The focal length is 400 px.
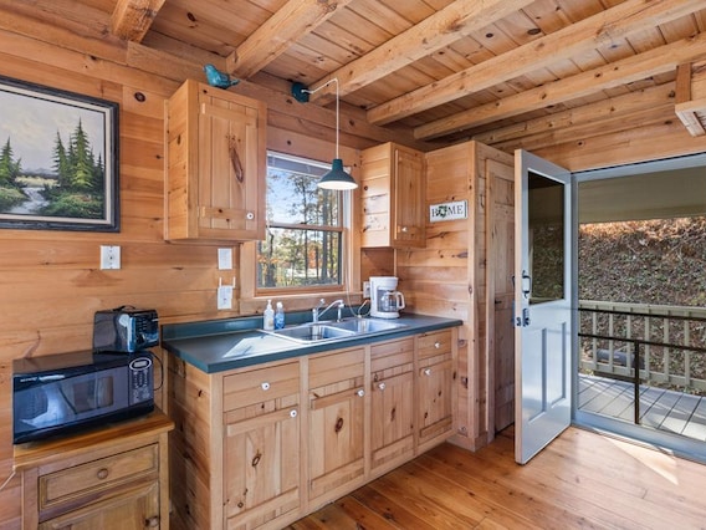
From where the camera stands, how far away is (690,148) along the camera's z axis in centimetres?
274

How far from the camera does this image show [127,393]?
5.65 feet

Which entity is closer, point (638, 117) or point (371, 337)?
point (371, 337)

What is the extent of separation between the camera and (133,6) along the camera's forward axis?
1.80 meters

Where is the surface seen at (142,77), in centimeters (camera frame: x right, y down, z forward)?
(-111, -98, 213)

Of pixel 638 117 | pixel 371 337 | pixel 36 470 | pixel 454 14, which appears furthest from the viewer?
pixel 638 117

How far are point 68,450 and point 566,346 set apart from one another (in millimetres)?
3283

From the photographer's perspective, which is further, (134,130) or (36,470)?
(134,130)

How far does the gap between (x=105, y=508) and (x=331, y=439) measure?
1.04 metres

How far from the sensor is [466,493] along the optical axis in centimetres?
235

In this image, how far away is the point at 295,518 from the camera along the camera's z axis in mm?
2039

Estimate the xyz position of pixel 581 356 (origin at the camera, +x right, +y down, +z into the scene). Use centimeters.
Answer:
(194, 78, 342)

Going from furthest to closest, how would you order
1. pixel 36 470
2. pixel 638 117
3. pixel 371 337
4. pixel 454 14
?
pixel 638 117 → pixel 371 337 → pixel 454 14 → pixel 36 470

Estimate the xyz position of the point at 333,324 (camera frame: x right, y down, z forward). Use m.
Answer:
(-0.13, 0.41, 2.83)

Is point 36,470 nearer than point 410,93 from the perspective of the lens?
Yes

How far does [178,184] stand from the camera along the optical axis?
6.77 feet

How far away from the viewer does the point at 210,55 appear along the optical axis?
2388 millimetres

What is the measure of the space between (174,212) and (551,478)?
271 cm

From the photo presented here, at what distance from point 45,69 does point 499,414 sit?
3559mm

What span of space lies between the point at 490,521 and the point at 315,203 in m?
2.22

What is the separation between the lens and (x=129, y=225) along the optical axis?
208 cm

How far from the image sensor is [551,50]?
216 cm

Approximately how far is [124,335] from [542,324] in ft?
8.70
